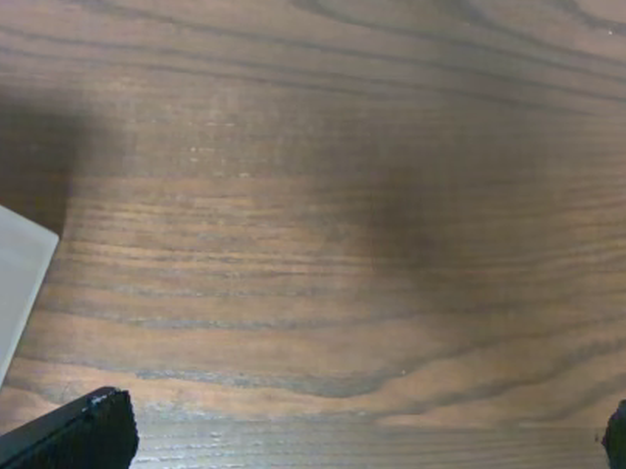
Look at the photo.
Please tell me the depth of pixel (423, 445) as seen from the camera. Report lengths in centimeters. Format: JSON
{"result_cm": 25.4}
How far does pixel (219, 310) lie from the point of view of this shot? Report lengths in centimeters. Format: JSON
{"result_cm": 27.2}
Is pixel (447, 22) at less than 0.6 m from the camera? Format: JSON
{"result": true}
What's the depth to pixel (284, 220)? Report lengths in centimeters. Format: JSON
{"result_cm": 28.5}
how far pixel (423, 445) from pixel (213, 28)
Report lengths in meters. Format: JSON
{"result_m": 0.270}
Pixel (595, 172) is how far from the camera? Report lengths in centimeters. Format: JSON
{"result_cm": 29.4}
